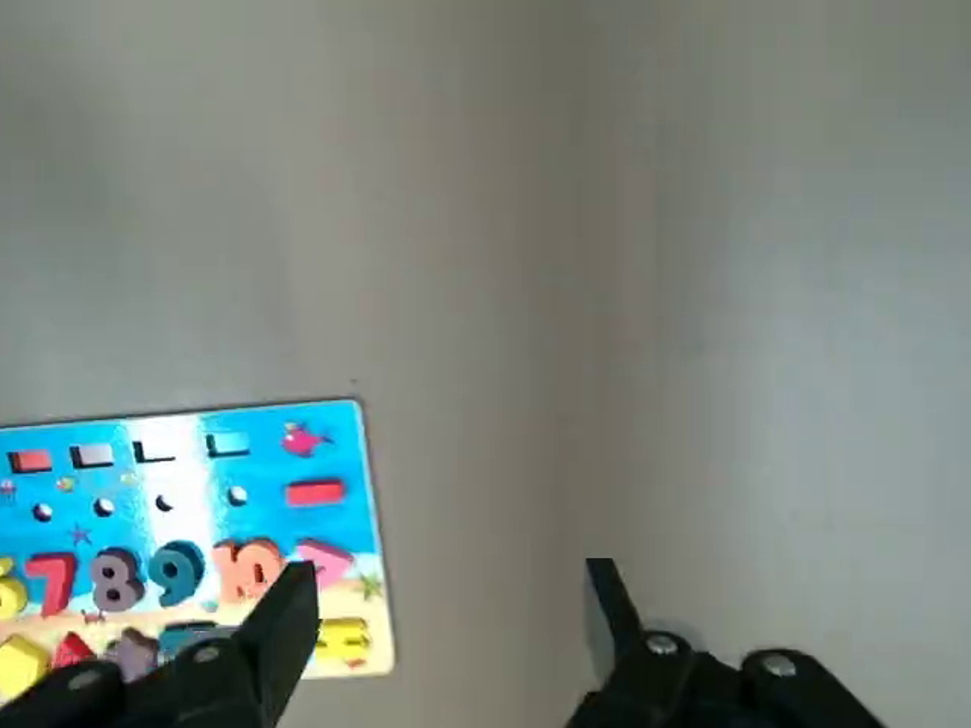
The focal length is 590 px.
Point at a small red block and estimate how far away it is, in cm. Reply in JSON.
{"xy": [305, 493], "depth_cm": 34.7}
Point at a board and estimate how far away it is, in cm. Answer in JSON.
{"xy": [149, 530], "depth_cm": 35.7}
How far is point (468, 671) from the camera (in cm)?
37.3
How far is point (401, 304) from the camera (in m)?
0.332
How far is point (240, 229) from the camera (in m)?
0.326
